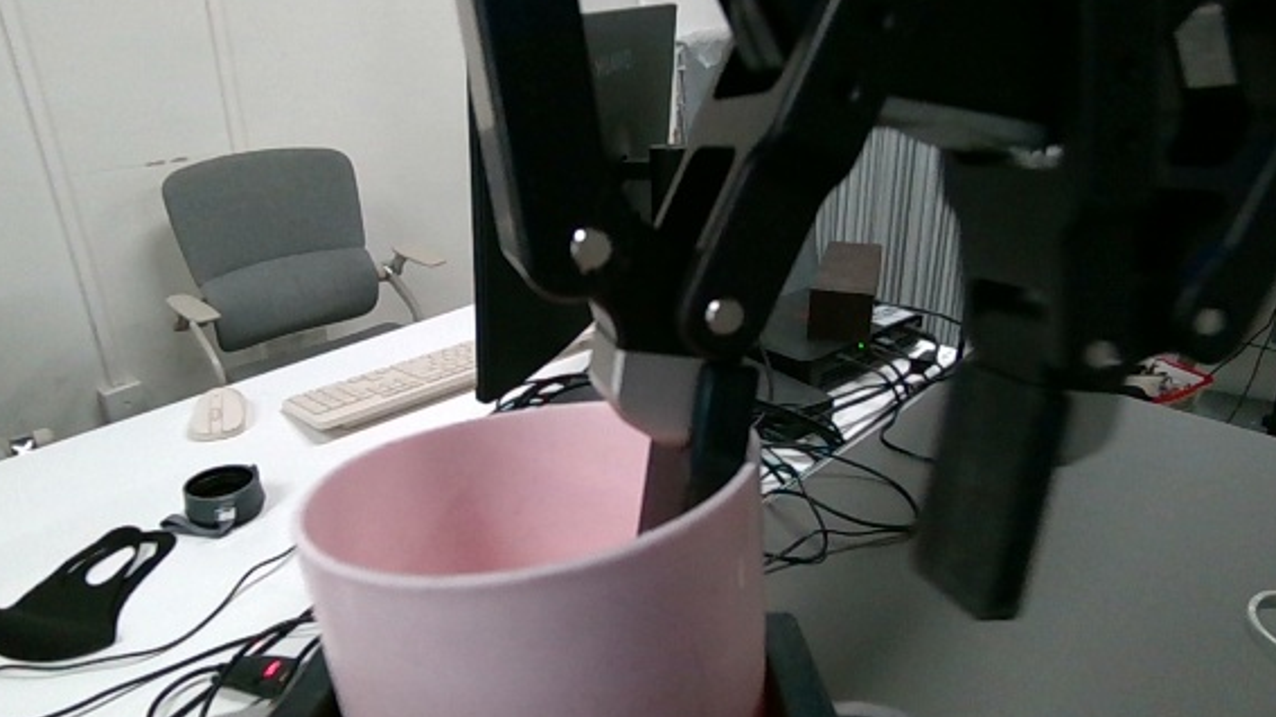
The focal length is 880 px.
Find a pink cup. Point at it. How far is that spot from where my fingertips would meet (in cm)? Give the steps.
Where the fingertips would meet: pixel (572, 689), depth: about 16.4 cm
Pink cup: pixel (546, 670), depth: about 10.2 cm
Ahead = object depth - fingertip depth = 10.2 - 16.4 = -6.2 cm
Right of the fingertips: about 0.1 cm
Down from the fingertips: about -2.6 cm
Distance = sqrt(ahead^2 + right^2 + down^2) = sqrt((-6.2)^2 + 0.1^2 + (-2.6)^2) = 6.7 cm
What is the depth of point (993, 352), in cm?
15.6
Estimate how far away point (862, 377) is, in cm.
112.3
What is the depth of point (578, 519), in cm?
16.1
